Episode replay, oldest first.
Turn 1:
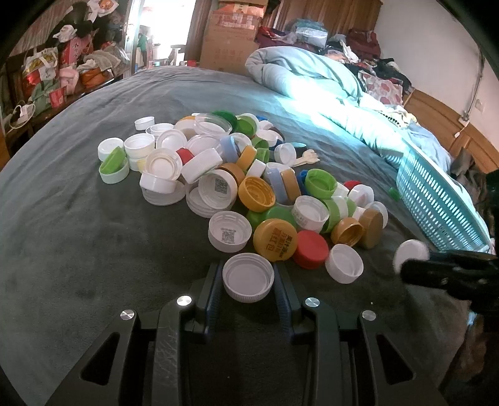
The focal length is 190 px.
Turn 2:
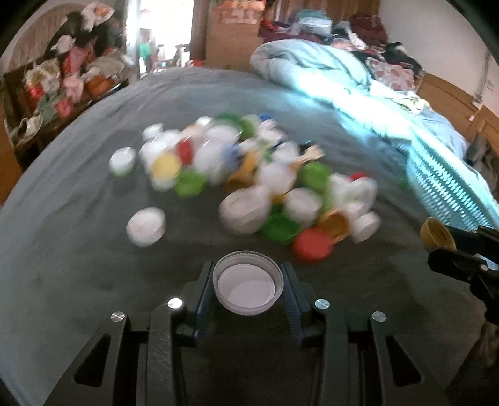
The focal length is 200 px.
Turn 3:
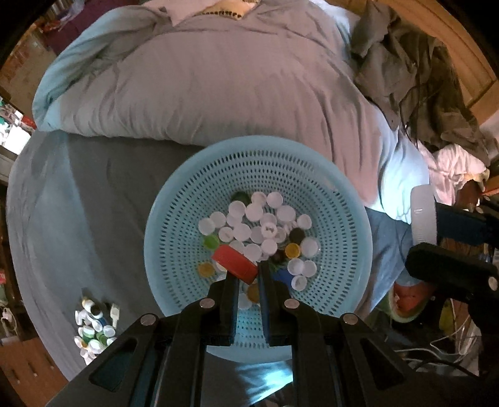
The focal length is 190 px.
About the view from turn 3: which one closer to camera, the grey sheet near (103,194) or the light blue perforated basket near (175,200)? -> Looks like the light blue perforated basket.
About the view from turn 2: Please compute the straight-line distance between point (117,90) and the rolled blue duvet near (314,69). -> 58.1 inches
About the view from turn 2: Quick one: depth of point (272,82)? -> About 29.6 inches.
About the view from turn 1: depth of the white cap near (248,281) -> The camera is 4.2 inches from the white cap near (248,281).
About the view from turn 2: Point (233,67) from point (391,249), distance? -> Around 63.0 inches.
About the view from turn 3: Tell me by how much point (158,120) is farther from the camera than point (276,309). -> 10.9 inches more distance.
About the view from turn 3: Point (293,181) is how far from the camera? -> About 13.5 inches.
